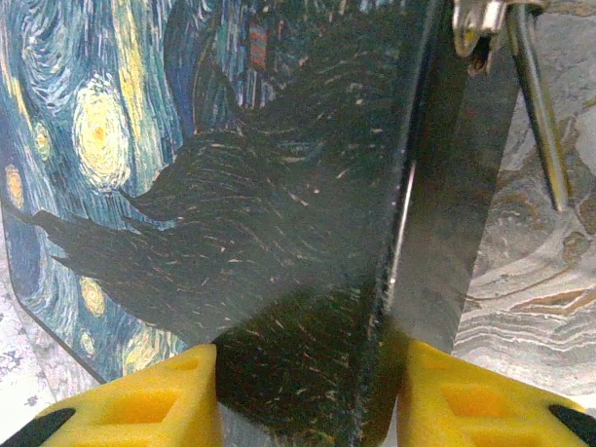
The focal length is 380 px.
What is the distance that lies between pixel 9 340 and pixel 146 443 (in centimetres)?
55.7

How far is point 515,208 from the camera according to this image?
0.12 meters

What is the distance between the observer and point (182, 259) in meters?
0.09

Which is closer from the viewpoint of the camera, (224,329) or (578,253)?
(224,329)

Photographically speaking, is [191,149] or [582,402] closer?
[191,149]

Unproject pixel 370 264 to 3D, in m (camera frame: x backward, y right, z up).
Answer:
(-0.060, 0.011, -0.006)

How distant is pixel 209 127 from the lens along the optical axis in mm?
78

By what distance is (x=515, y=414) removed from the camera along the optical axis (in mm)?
60

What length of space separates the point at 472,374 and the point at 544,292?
6.7cm

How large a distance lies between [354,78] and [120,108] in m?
0.07

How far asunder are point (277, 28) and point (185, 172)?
0.04 m

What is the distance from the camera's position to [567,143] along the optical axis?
111 mm

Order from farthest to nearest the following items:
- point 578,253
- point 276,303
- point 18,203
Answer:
point 18,203 > point 578,253 > point 276,303

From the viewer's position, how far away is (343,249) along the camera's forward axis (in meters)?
0.06

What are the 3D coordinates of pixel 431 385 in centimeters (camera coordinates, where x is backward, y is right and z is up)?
(-6.9, 2.4, -2.9)

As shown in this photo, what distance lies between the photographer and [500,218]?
0.410ft

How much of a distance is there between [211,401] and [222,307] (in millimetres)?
20

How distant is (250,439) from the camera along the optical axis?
0.09 metres

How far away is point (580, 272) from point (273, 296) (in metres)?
0.10

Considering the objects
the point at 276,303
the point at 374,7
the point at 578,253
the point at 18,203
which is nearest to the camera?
the point at 374,7

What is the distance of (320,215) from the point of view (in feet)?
0.21

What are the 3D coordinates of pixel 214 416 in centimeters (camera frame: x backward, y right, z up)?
(-7.5, -1.6, -3.8)

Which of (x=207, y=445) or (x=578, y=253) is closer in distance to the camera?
(x=207, y=445)
